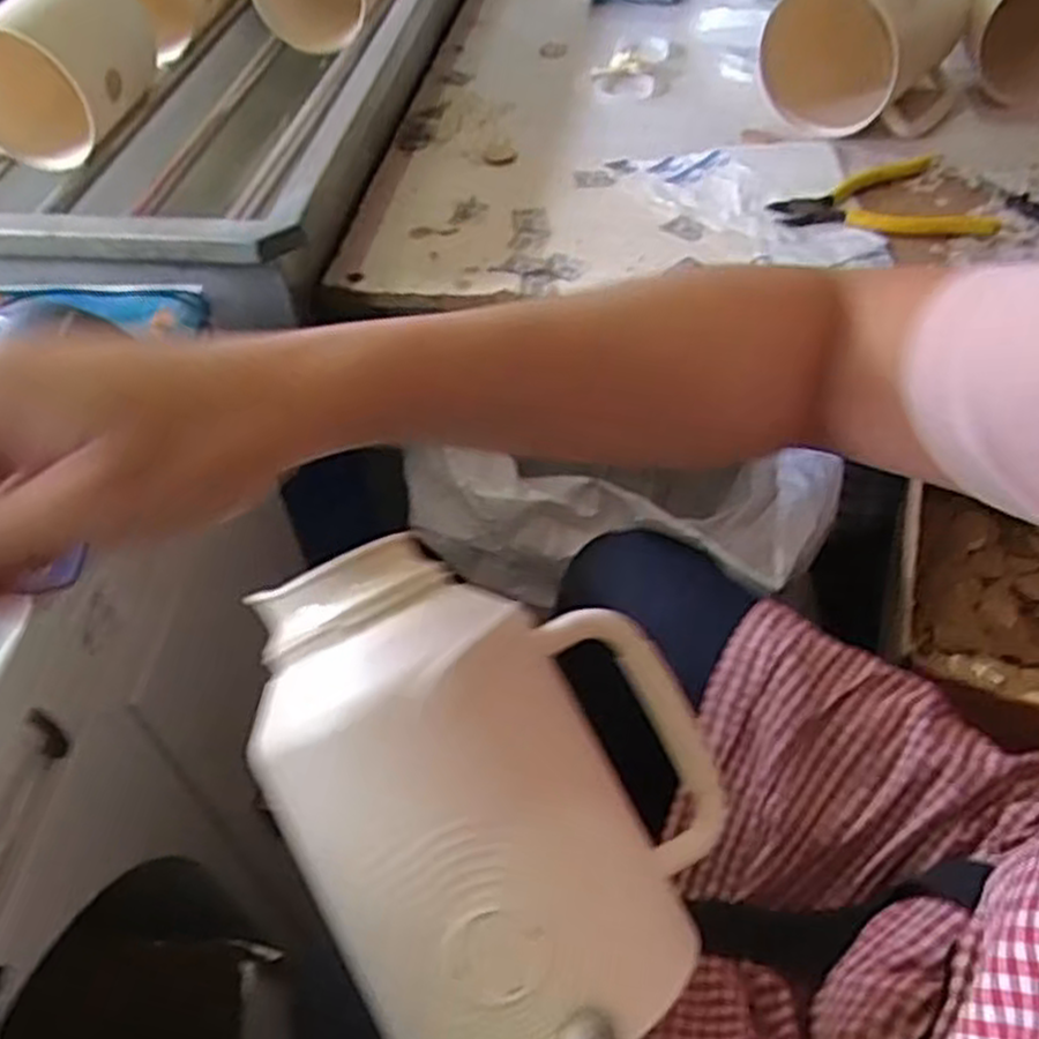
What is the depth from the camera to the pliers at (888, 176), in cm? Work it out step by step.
Opposite edges: (780, 221), (1000, 221)
Actual size across the line of sight ≈ 18.8 cm
Size in the image = 1000 - 780 = 220 px
Focal length ≈ 890 px
Depth = focal length * actual size / size in the image = 890 * 18.8 / 220 = 76.1 cm
